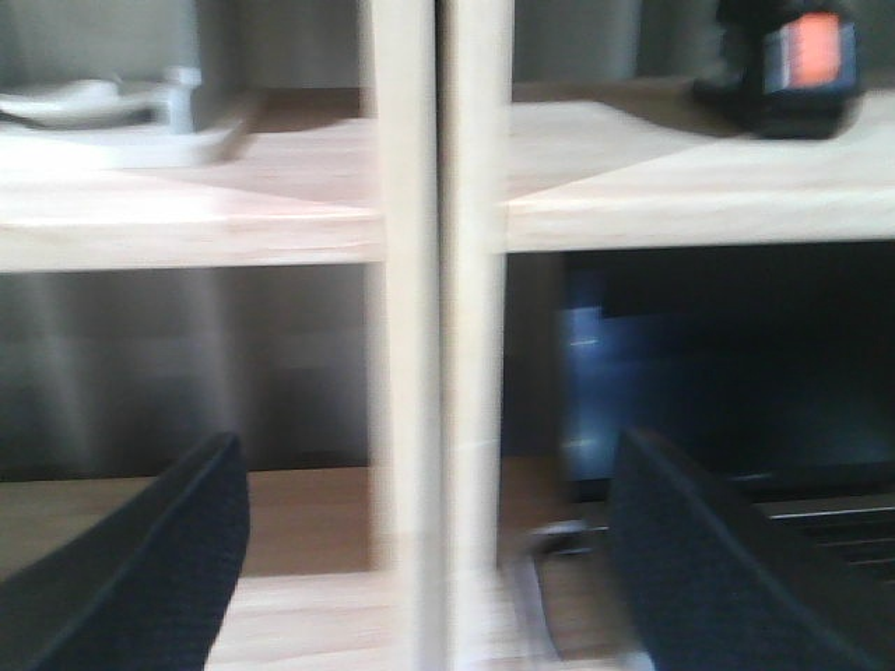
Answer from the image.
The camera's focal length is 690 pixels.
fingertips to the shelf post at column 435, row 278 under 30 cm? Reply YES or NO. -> YES
